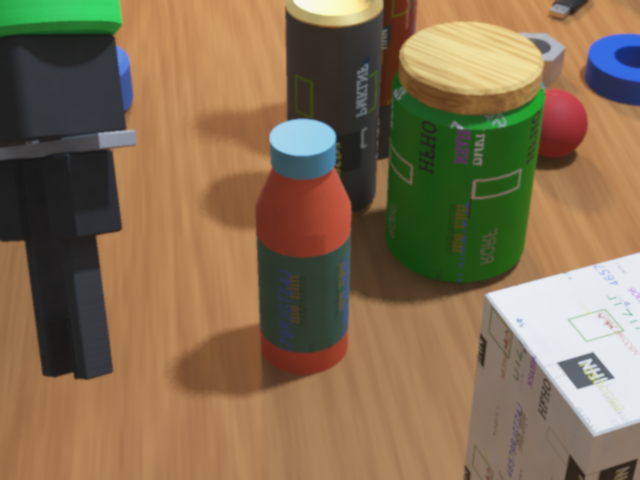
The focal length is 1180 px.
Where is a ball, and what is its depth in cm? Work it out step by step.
Position in the image: (562, 124)
Edges: (560, 156), (568, 92)
Apparent size = √((568 − 560)² + (156 − 92)²) = 64 px
True size ≈ 3.9 cm
Distance = focal length × true size ÷ apparent size = 1180 × 3.9 ÷ 64 = 71.9 cm
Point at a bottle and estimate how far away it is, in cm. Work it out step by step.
Position in the image: (303, 251)
Edges: (257, 247), (349, 247)
Apparent size = 349 − 257 = 92 px
True size ≈ 4.4 cm
Distance = focal length × true size ÷ apparent size = 1180 × 4.4 ÷ 92 = 56.4 cm
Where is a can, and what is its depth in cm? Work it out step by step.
Position in the image: (338, 82)
Edges: (287, 108), (378, 108)
Apparent size = 378 − 287 = 91 px
True size ≈ 5.1 cm
Distance = focal length × true size ÷ apparent size = 1180 × 5.1 ÷ 91 = 66.1 cm
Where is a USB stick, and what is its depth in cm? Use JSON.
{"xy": [565, 7], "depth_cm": 90.2}
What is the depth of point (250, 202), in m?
0.71
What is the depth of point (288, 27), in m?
0.64
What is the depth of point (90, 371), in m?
0.47
